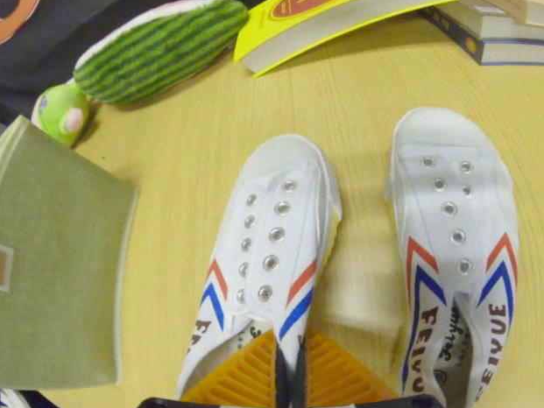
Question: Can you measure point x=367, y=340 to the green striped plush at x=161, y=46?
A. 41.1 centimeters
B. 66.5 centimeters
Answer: A

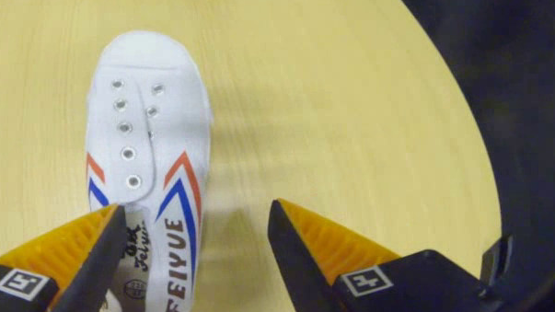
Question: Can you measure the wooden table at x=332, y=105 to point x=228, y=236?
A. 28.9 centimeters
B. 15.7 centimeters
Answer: B

